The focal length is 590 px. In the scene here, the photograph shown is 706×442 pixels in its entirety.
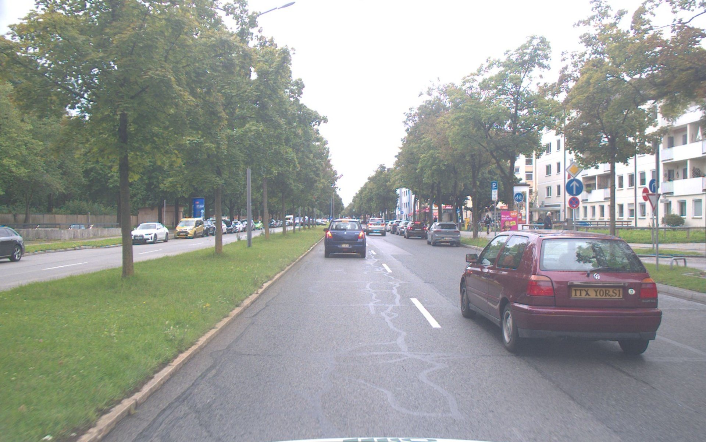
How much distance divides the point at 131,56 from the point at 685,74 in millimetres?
10986

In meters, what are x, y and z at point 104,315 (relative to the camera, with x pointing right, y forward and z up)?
(-3.42, 7.99, -1.25)

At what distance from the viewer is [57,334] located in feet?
21.9

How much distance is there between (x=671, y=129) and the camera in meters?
17.4

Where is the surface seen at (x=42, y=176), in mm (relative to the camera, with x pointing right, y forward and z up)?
(-26864, 50417, 3313)

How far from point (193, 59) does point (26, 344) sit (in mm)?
6050

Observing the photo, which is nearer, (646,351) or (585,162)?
(646,351)

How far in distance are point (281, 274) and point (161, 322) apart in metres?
7.86

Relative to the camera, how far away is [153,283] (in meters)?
11.1

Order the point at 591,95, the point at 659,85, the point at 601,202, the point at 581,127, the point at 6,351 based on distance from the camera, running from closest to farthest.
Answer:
the point at 6,351, the point at 659,85, the point at 591,95, the point at 581,127, the point at 601,202

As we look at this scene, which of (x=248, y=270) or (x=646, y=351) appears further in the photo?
(x=248, y=270)

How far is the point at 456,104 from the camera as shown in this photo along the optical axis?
30.0m

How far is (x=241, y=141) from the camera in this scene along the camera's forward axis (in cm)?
1743

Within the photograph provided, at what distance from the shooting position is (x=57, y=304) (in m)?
9.12

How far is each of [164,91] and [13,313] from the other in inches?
147

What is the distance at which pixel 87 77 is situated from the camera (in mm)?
9240

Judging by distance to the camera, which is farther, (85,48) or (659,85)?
(659,85)

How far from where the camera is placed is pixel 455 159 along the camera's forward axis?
3834 centimetres

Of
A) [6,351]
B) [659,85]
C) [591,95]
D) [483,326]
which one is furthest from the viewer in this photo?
[591,95]

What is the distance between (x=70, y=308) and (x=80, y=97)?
4.15m

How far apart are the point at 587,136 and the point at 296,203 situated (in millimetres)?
33270

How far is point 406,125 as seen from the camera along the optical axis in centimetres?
5473

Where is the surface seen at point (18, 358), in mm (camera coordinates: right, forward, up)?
(-3163, 5524, -1252)
